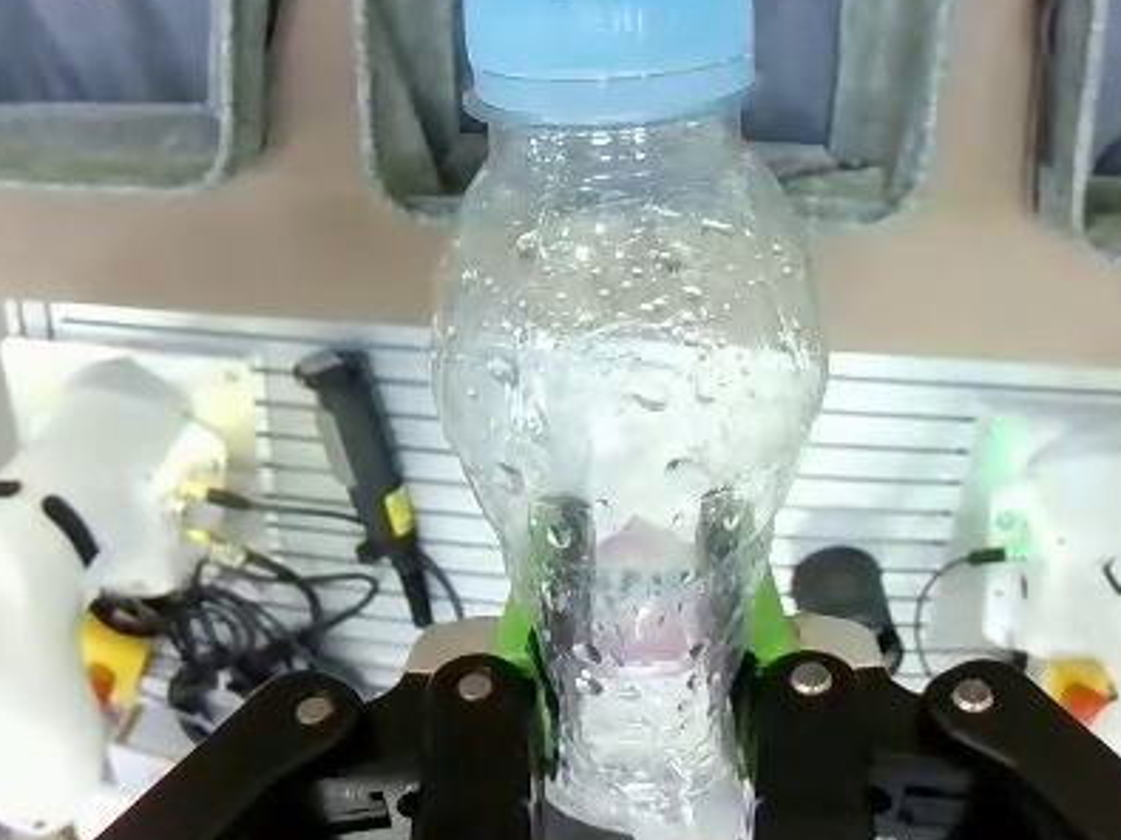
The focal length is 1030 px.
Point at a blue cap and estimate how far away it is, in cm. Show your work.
Pixel: (614, 26)
Endpoints: (467, 34), (753, 23)
Size in the image = √((753 - 467)² + (34 - 23)²) = 286 px
True size ≈ 2.9 cm
Depth = focal length · true size / size in the image = 1030 · 2.9 / 286 = 10.4 cm
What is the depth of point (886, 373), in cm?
78.0
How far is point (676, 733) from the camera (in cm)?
11.2
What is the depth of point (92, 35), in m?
0.56
